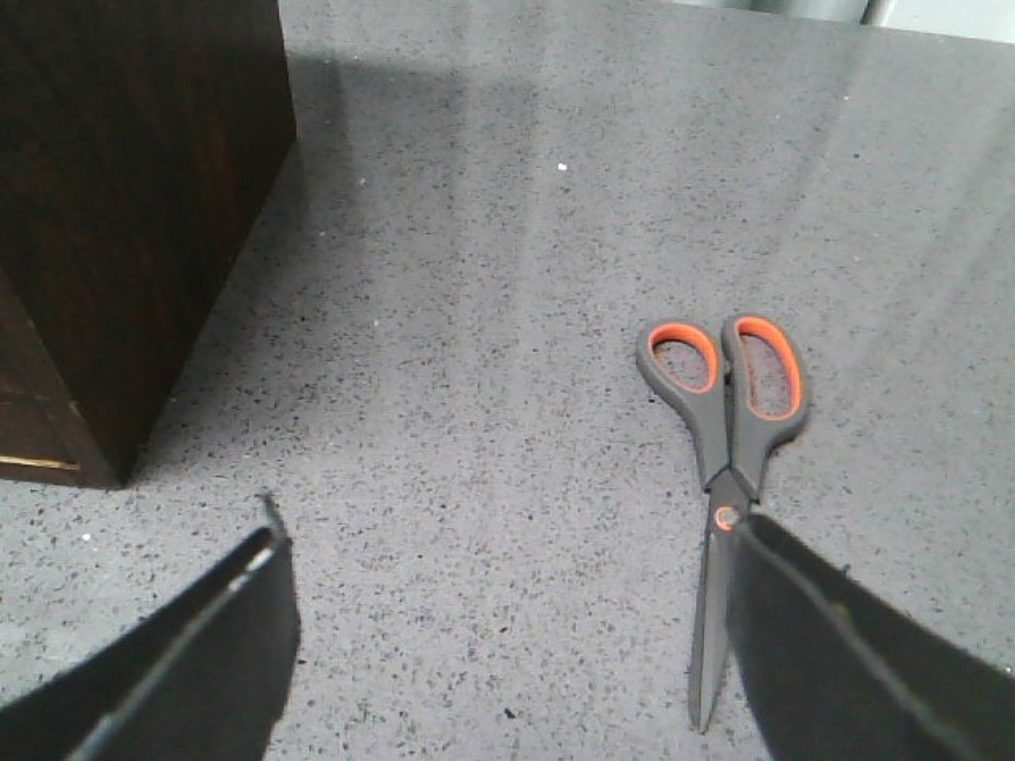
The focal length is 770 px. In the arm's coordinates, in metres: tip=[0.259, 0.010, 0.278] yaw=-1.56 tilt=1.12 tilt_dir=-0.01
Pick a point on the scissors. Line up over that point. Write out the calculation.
Scissors: pixel (735, 435)
Going straight down, the gripper lands: below the image
Gap right in the image ≈ 0.103 m
Gap up in the image ≈ 0.148 m
Image right, in the arm's axes = (cos(yaw), sin(yaw)) = (cos(-1.56), sin(-1.56)) = (0.011, -1.000)
Image up, in the arm's axes = (-sin(yaw), cos(yaw)) = (1.000, 0.011)
Move = gap right · image right + gap up · image up = 0.103 · (0.011, -1.000) + 0.148 · (1.000, 0.011) = (0.149, -0.101) m
New position = tip + move = (0.259, 0.010) + (0.149, -0.101) = (0.408, -0.091) m
Length of the move = √(0.149² + (-0.101)²) = 0.180 m
Lined up before moving (within 0.02 m)? 0.180 ≥ 0.02, so no
